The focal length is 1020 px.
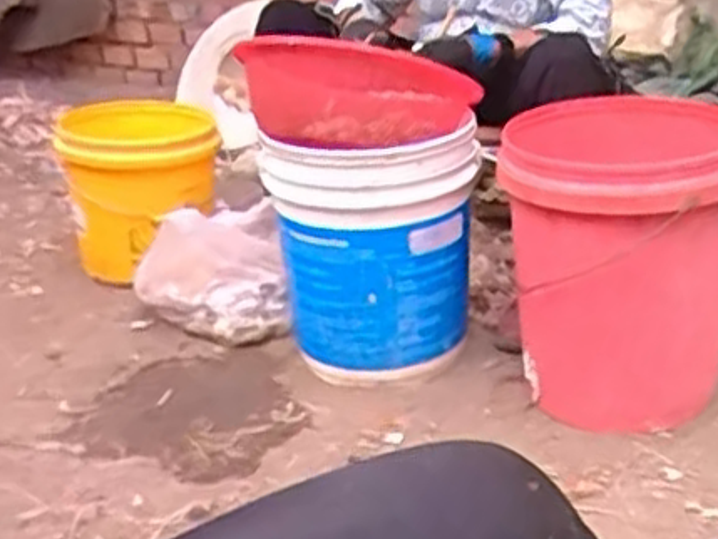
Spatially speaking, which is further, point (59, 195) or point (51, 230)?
point (59, 195)

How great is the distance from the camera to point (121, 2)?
8.931 feet

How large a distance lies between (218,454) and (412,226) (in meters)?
0.382

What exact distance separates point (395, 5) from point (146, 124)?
488 millimetres

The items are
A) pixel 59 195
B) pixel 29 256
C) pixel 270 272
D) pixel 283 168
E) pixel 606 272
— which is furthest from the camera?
pixel 59 195

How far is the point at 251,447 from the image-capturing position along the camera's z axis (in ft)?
4.395

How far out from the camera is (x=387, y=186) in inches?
51.19

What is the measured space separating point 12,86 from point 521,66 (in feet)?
5.529

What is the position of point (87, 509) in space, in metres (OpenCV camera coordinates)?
(-0.309, 0.276, 1.203)

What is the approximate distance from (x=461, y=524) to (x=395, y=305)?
1000mm

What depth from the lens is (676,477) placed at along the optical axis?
1.169 metres

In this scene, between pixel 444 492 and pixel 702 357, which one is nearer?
pixel 444 492

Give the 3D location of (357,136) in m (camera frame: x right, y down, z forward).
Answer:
(-0.001, -0.172, 1.324)

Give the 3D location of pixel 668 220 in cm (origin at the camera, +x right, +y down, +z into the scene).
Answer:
(35.3, -5.7, 113.5)

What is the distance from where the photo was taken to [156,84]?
9.149ft

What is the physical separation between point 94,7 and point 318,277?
168.3cm

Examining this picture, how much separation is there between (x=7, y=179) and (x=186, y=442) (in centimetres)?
118.7

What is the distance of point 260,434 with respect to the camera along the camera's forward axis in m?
1.361

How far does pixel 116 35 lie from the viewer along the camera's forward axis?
277.9cm

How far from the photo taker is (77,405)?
143.6 cm

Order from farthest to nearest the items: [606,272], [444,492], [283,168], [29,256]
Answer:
[29,256], [283,168], [606,272], [444,492]

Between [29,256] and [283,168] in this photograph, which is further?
[29,256]

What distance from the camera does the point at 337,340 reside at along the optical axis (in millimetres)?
1401
